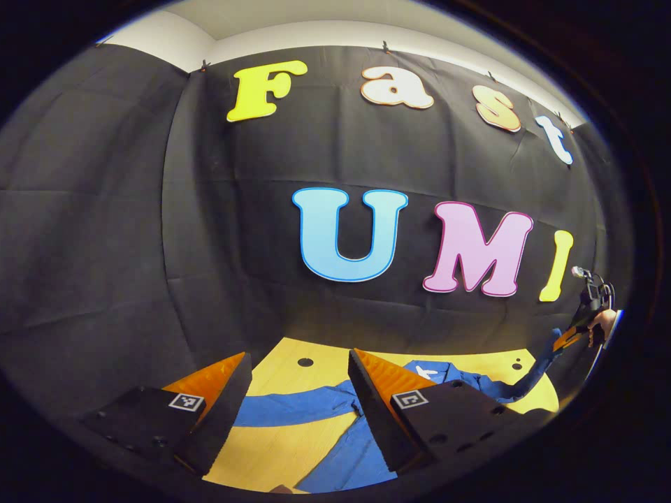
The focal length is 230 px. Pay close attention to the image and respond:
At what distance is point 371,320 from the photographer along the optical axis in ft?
2.405

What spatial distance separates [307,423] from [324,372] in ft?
0.804

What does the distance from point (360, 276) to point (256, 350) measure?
24.09 inches

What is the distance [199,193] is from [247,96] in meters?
0.467

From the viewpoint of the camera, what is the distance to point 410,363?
0.676 m

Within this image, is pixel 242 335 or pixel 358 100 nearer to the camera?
pixel 358 100

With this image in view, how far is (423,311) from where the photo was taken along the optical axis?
69.0 cm

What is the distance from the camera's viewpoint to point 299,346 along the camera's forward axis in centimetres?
76.6

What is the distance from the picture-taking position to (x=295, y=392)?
0.512m

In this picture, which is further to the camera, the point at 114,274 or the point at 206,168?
the point at 206,168

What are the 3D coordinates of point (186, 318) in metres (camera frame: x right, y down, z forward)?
(-0.529, 0.280, 0.641)

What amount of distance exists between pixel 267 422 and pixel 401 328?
1.789ft

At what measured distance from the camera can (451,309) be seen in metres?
0.669

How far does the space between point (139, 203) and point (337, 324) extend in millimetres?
826

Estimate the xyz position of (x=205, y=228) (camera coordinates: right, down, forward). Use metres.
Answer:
(-0.462, -0.097, 0.703)

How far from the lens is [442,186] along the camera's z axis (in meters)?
0.570

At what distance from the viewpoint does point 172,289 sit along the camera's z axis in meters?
0.603

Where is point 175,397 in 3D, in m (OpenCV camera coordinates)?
(-0.064, 0.071, 0.056)

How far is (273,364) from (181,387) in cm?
67.9

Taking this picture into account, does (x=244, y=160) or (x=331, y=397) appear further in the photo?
(x=244, y=160)

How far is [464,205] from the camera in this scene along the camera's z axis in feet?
1.855
